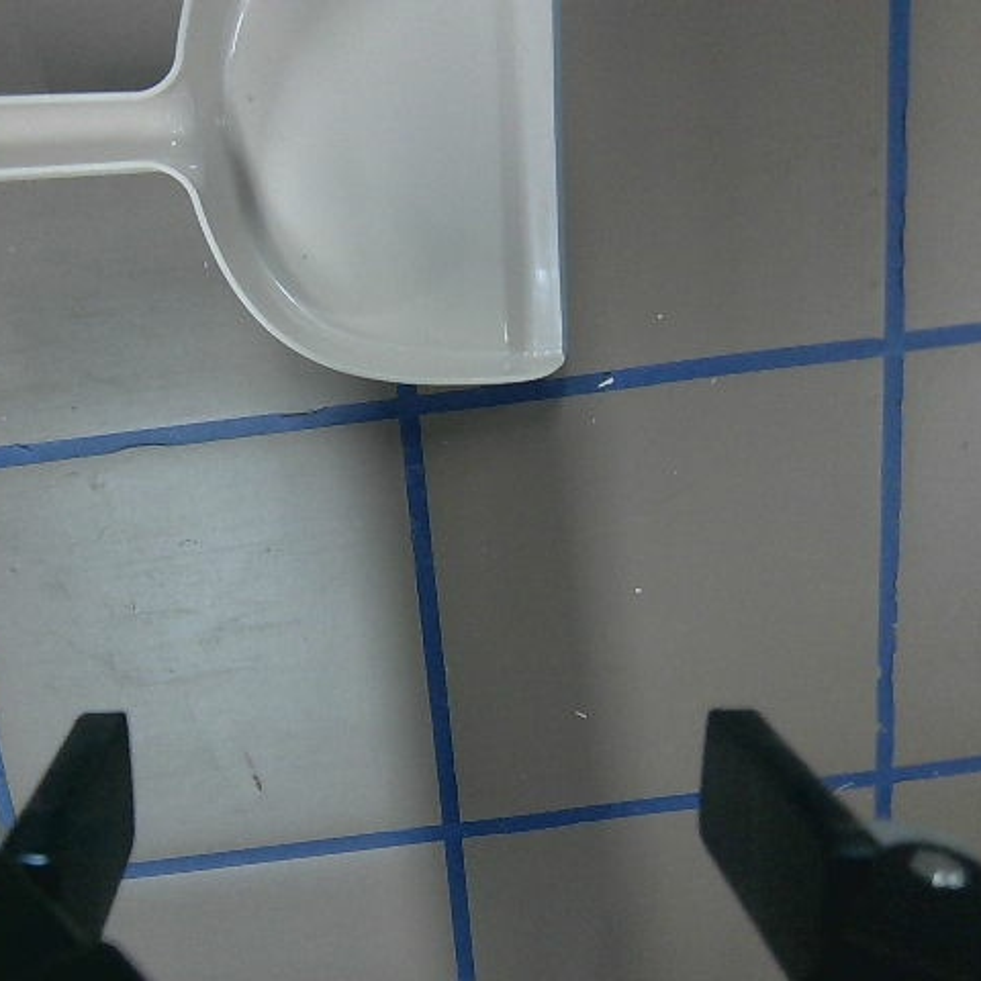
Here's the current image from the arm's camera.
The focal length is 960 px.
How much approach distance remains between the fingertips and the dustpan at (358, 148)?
31.0 centimetres
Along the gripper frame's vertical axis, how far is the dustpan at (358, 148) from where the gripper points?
up 13.3 centimetres
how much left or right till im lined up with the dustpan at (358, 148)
left 1.5 centimetres
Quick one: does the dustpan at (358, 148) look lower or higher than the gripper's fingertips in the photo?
higher
